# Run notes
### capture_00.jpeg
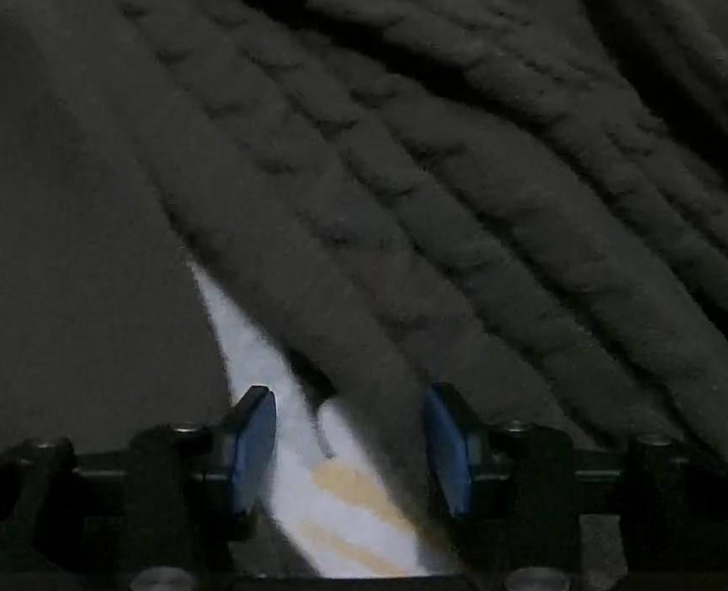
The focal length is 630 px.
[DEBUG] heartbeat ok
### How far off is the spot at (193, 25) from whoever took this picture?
0.189 m.

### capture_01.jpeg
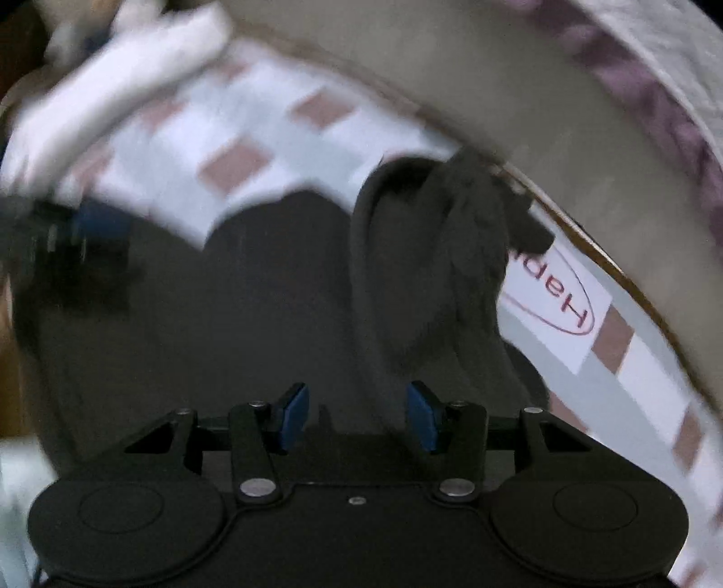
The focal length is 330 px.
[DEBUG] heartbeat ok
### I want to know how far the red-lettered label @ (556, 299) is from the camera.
0.287 m.

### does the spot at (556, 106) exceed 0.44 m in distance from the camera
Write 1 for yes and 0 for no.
0

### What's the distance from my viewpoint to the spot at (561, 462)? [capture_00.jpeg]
0.084 m.

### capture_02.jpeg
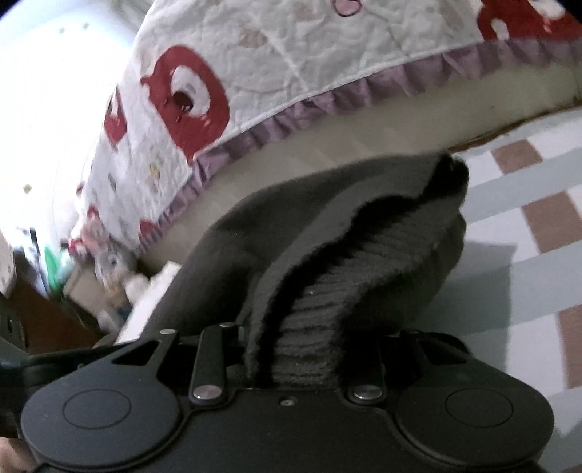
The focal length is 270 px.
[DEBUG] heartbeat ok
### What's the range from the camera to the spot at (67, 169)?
1.182 m.

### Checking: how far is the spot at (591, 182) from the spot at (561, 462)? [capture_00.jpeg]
0.116 m.

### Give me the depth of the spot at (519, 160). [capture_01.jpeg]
0.316 m.

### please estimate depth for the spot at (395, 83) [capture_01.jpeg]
0.353 m.

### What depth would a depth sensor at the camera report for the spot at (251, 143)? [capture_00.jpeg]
0.175 m.

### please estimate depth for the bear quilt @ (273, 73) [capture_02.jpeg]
0.360 m.

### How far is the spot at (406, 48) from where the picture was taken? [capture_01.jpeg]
0.298 m.

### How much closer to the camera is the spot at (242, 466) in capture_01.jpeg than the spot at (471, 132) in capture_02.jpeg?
0.263 m.

